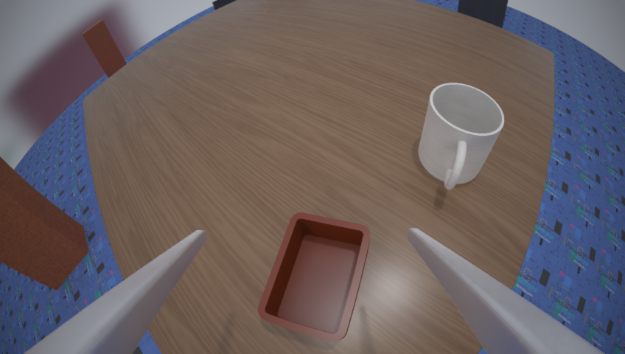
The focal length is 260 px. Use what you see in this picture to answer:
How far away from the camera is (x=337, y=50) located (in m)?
0.515

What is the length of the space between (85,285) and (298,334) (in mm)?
1497

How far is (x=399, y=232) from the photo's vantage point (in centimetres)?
26.5

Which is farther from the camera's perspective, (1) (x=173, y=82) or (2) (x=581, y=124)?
(2) (x=581, y=124)

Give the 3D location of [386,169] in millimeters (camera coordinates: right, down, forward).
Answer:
(94, -10, 316)

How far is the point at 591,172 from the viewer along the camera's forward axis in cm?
86.1

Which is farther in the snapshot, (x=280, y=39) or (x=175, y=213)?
(x=280, y=39)

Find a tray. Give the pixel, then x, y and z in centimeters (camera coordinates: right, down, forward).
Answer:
(316, 276), at (0.4, 10.2, 24.8)

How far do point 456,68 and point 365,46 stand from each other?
0.671 ft

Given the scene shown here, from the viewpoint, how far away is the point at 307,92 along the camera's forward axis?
1.421 ft

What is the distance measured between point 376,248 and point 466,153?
14.2 cm

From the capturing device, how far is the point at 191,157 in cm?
38.3

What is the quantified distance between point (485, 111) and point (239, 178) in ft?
1.105

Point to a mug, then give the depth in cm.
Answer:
[448,137], 24.2 cm

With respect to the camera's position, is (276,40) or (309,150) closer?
(309,150)

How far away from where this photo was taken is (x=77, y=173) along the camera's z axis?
1.508 m

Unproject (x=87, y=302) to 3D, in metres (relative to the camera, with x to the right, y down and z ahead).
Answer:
(-1.195, 0.663, 0.873)

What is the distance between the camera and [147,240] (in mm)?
303

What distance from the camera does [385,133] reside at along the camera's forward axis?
1.152 ft
